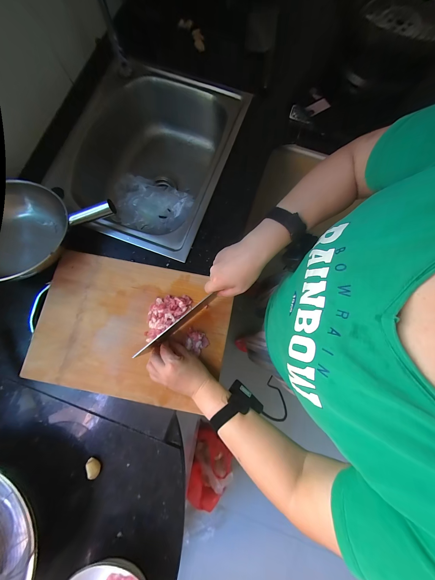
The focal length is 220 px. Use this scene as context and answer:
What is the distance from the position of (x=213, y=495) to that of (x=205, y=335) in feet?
3.536

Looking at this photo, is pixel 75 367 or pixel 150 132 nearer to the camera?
pixel 75 367

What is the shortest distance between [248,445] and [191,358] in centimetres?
16.7

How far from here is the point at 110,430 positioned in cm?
44.1

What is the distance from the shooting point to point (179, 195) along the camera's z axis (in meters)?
0.674

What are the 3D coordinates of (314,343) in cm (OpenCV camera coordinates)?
(10.3, 5.7, 22.9)

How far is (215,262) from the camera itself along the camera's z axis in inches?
14.14

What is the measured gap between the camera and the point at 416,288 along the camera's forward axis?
0.183 meters

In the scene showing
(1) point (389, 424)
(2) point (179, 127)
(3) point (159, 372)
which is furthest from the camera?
(2) point (179, 127)

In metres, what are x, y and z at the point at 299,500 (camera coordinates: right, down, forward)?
(0.100, 0.256, 0.264)

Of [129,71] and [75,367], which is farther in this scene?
[129,71]

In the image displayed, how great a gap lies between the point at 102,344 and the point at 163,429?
21.5 cm

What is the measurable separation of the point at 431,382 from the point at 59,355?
0.569m

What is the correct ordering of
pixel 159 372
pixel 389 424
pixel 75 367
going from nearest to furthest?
1. pixel 389 424
2. pixel 159 372
3. pixel 75 367

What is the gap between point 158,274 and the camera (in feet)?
1.577

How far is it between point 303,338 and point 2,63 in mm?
971

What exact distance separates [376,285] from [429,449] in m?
0.126

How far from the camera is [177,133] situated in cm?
74.6

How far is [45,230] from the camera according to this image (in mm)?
521

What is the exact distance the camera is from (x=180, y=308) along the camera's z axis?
463mm

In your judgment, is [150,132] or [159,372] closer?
[159,372]

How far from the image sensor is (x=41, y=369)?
0.442m

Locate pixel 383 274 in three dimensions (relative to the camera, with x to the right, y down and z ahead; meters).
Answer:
(0.155, -0.014, 0.202)
